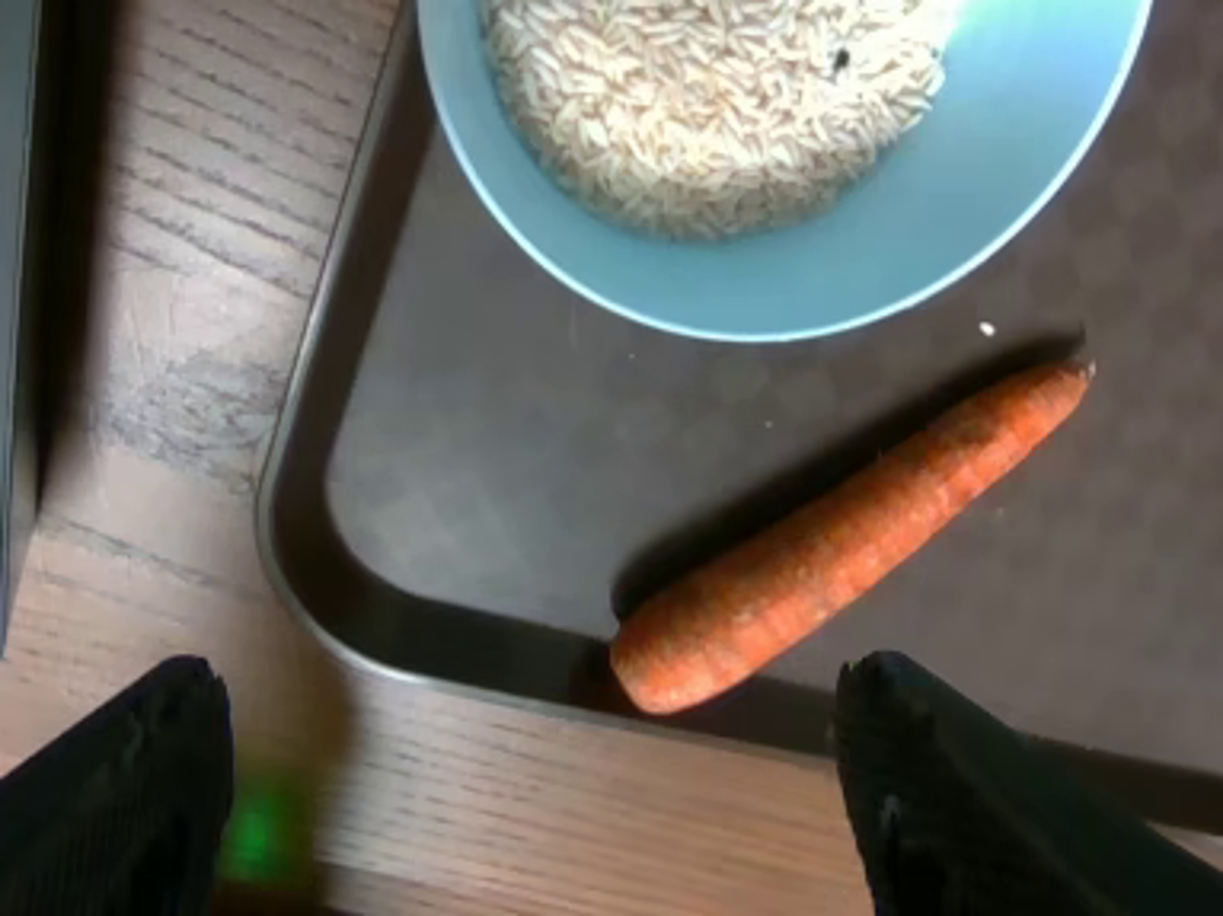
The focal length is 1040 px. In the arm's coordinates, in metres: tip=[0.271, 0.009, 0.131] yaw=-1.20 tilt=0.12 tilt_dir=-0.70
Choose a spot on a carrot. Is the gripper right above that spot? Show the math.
Carrot: at (697, 639)
Spot straight below the gripper: (451, 248)
Offset right in the picture ~ 0.055 m
Offset up in the picture ~ -0.090 m
Picture right, in the arm's axes = (cos(yaw), sin(yaw)) = (cos(-1.20), sin(-1.20)) = (0.362, -0.932)
Picture up, in the arm's axes = (-sin(yaw), cos(yaw)) = (0.932, 0.362)
Move = offset right * picture right + offset up * picture up = 0.055 * (0.362, -0.932) + (-0.090) * (0.932, 0.362) = (-0.064, -0.084) m
Target = tip + move = (0.271, 0.009) + (-0.064, -0.084) = (0.207, -0.075) m
Length of the move = sqrt((-0.064)**2 + (-0.084)**2) = 0.106 m
Lined up (within 0.02 m)? 0.106 >= 0.02, so no
